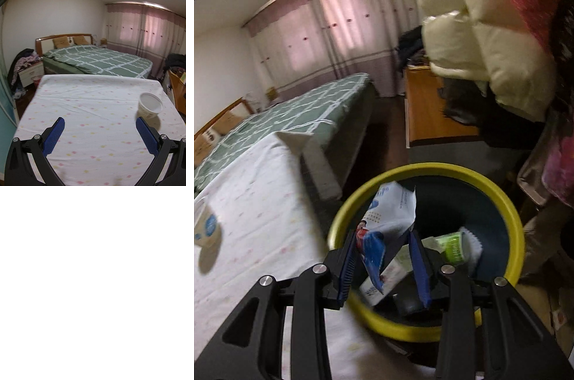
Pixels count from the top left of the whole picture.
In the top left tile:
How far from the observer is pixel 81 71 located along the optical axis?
1027 millimetres

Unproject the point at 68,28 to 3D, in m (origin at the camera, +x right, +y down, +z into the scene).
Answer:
(-0.722, -1.841, 1.962)

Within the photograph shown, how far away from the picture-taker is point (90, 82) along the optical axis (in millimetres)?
372

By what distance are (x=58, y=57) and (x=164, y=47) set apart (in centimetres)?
294.3

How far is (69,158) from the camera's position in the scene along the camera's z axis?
0.476 ft

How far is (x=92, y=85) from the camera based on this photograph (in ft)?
1.203

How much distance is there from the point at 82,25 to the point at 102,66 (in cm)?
218.7

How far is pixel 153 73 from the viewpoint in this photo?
2.300 metres

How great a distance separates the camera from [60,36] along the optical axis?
1.881m

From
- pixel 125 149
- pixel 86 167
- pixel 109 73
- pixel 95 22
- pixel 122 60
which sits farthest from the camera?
pixel 95 22

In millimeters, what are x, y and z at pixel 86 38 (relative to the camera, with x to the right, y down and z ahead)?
(-230, -1799, 2524)

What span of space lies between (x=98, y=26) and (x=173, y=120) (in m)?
3.573

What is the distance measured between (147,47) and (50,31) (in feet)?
9.555

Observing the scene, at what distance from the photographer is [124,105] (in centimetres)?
28.2

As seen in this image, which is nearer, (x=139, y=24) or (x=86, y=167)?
(x=86, y=167)

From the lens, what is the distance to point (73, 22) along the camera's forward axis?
1.944 meters

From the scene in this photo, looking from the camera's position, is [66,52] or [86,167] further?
[66,52]
